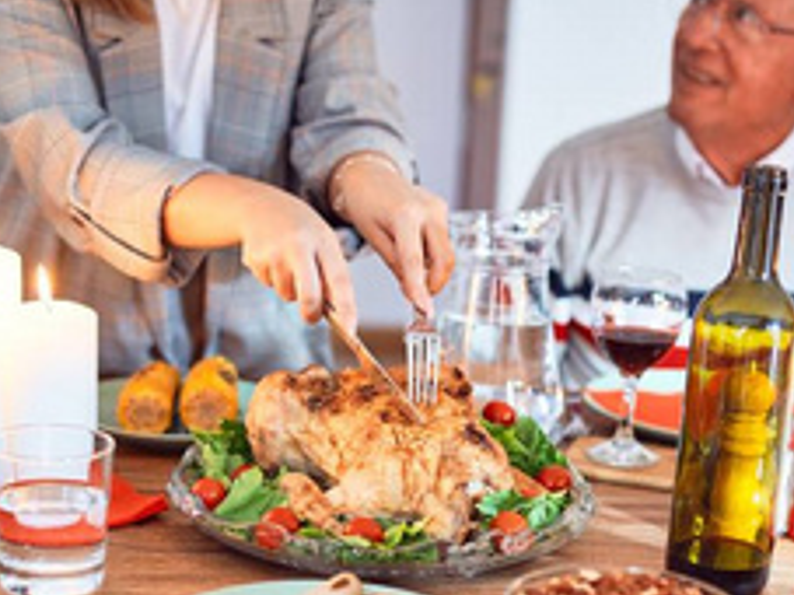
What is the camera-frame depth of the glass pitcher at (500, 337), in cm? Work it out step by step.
Opposite edges: (542, 210), (549, 434)
True size parallel to the image plane: about 30.5 cm
Size in the image = sqrt((549 - 542)^2 + (434 - 210)^2) = 224 px
Focal length: about 1410 px
Depth = focal length * true size / size in the image = 1410 * 30.5 / 224 = 192.0 cm
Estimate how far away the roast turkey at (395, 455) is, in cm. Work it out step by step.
Opposite edges: (247, 442), (510, 462)
True size parallel to the image plane: about 27.8 cm
Size in the image = sqrt((510 - 247)^2 + (462 - 442)^2) = 264 px
Depth = focal length * true size / size in the image = 1410 * 27.8 / 264 = 148.5 cm
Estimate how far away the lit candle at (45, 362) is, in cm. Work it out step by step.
Opposite edges: (46, 292), (46, 425)
True size parallel to the image plane: about 14.2 cm
Size in the image = 425 - 292 = 133 px
Depth = focal length * true size / size in the image = 1410 * 14.2 / 133 = 150.5 cm
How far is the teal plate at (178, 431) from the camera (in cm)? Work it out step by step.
Opposite edges: (98, 413), (244, 414)
True size parallel to the image plane: about 18.6 cm
Size in the image = sqrt((244 - 98)^2 + (414 - 413)^2) = 146 px
Depth = focal length * true size / size in the image = 1410 * 18.6 / 146 = 179.6 cm
